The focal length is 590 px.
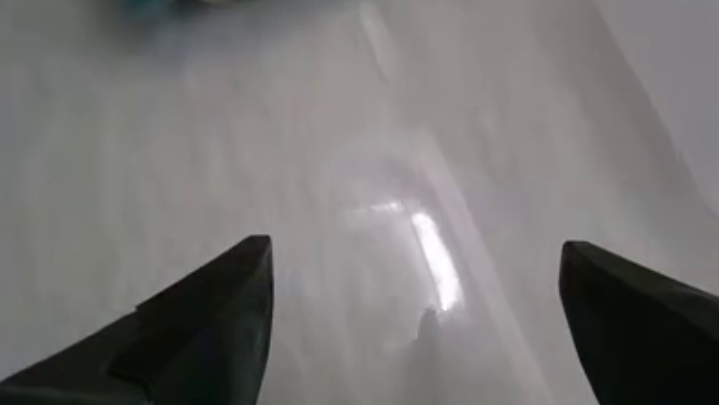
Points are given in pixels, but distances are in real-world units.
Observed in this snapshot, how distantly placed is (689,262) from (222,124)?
0.164 metres

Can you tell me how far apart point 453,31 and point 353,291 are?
0.340 feet

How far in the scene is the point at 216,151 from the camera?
200mm

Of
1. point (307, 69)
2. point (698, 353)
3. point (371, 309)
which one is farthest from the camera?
point (307, 69)

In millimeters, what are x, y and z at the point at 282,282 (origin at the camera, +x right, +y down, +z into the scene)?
(-24, 25, 188)

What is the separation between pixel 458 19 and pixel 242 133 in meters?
0.092

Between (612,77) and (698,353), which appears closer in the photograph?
(698,353)

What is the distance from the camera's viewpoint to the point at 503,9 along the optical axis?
0.727ft

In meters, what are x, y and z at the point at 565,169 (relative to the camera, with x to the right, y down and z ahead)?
(0.071, -0.012, 0.203)

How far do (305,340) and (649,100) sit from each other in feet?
0.487

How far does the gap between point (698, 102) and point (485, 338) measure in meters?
0.118

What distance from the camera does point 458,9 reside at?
0.724 feet

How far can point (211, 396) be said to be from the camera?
7.5cm

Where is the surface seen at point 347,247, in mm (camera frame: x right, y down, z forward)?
(-4, 14, 192)

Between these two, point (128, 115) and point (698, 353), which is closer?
point (698, 353)

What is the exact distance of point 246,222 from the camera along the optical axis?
0.193 m

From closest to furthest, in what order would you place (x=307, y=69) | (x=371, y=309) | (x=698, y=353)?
(x=698, y=353), (x=371, y=309), (x=307, y=69)

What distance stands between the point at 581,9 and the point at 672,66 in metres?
0.040

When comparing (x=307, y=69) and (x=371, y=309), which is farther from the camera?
(x=307, y=69)

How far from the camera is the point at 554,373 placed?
0.183 metres

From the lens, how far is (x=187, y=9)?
216 mm

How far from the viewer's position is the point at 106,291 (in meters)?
0.185

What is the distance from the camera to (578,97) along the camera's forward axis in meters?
0.211
